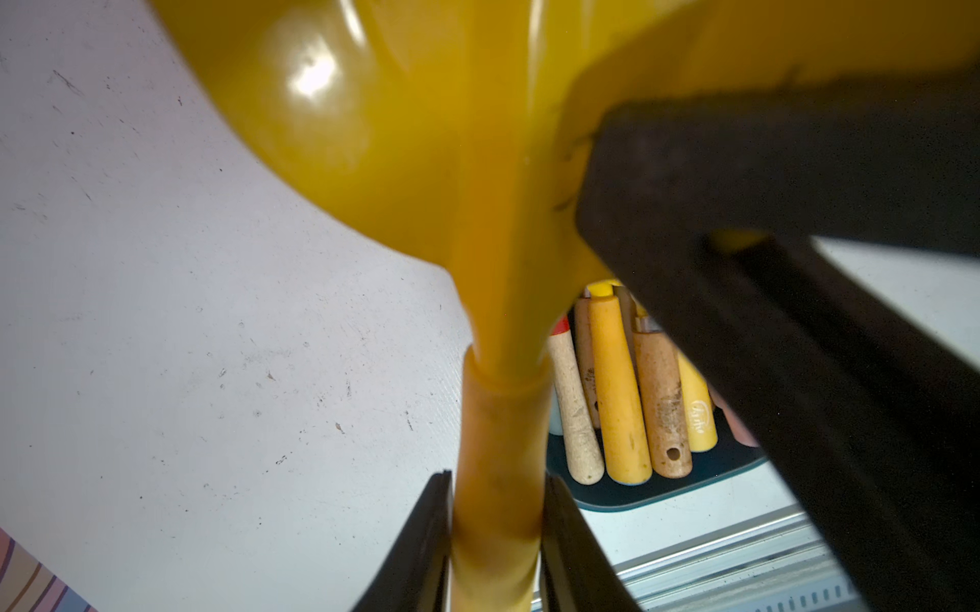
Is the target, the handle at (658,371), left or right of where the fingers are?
right

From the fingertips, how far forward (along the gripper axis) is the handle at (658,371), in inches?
3.5 inches

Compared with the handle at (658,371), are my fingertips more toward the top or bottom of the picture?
bottom

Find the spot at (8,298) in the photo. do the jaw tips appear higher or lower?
lower

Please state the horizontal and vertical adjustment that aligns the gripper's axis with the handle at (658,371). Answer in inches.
3.6 inches to the right and 1.1 inches down

